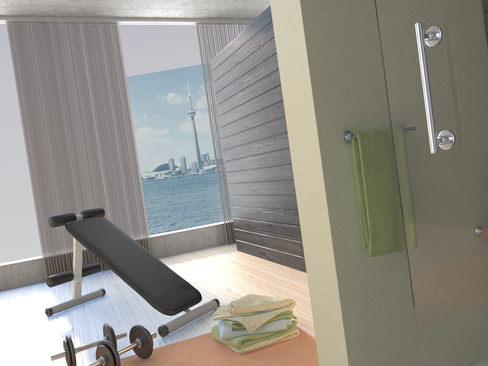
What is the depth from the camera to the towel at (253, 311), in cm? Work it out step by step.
Edge pixels: (211, 319), (295, 302)
True size across the view: about 45.8 cm
Apparent size = sqrt((295 - 211)^2 + (319 - 302)^2) = 86 px
Focal length: about 420 px
Distance = focal length * true size / apparent size = 420 * 45.8 / 86 = 223.7 cm
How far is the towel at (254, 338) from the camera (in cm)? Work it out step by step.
Edge pixels: (212, 336), (291, 330)
True size across the view: about 42.5 cm
Apparent size = sqrt((291 - 212)^2 + (336 - 330)^2) = 79 px
Distance = focal length * true size / apparent size = 420 * 42.5 / 79 = 225.9 cm
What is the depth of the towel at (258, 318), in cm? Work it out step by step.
Edge pixels: (214, 313), (291, 310)
True size across the view: about 41.8 cm
Apparent size = sqrt((291 - 214)^2 + (313 - 310)^2) = 77 px
Distance = focal length * true size / apparent size = 420 * 41.8 / 77 = 228.0 cm
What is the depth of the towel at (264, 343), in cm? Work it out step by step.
Edge pixels: (234, 350), (299, 332)
True size across the view: about 36.1 cm
Apparent size = sqrt((299 - 234)^2 + (350 - 332)^2) = 67 px
Distance = focal length * true size / apparent size = 420 * 36.1 / 67 = 226.3 cm
